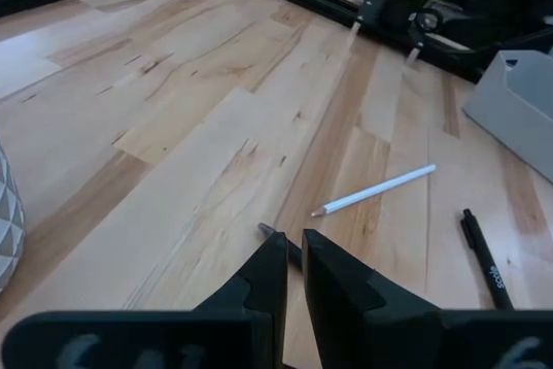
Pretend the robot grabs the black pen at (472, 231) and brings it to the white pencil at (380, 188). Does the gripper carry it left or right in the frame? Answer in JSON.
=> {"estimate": "left"}
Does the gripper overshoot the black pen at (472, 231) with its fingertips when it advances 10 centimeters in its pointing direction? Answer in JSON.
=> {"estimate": false}
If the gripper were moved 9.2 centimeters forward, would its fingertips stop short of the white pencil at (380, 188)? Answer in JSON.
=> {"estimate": true}
